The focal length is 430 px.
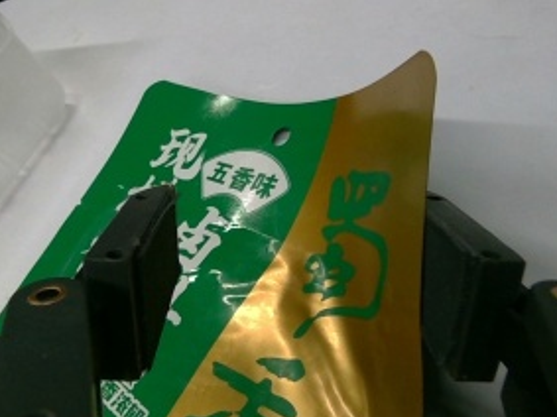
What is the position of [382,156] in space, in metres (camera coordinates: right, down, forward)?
(0.027, -0.014, 0.116)

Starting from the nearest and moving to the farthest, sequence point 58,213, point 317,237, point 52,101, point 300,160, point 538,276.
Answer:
point 538,276 → point 317,237 → point 300,160 → point 58,213 → point 52,101

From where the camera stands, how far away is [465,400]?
0.318 feet

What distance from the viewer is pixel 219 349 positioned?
12.2cm

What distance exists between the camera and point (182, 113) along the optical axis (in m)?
0.19

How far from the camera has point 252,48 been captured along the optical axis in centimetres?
20.2

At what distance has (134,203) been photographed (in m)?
0.09

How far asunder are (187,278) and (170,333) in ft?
0.06

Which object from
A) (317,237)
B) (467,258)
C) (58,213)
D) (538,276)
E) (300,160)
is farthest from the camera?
(58,213)

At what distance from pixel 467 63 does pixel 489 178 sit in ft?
0.15

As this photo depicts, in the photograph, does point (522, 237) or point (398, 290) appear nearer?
point (398, 290)

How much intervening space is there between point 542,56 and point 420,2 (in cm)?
5.5

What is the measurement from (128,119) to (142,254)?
16.3 centimetres

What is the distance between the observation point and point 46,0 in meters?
0.40

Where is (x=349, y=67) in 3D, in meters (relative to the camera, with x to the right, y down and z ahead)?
(0.027, -0.054, 0.167)

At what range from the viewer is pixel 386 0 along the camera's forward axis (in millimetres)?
179

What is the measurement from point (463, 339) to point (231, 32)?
0.19 meters

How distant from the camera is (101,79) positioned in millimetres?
256

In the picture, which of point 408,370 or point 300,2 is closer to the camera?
point 408,370

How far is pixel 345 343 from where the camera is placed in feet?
0.31

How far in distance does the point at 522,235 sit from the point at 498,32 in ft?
0.25

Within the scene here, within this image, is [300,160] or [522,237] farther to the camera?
[300,160]

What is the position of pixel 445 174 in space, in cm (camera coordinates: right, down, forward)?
(4.8, -1.0, 12.6)
